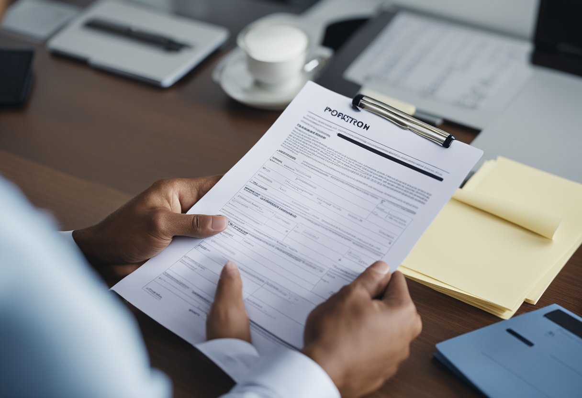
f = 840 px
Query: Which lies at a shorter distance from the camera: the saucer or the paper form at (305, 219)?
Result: the paper form
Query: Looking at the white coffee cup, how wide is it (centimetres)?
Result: 8.6 cm
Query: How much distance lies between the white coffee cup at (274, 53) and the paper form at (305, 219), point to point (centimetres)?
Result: 28.6 cm
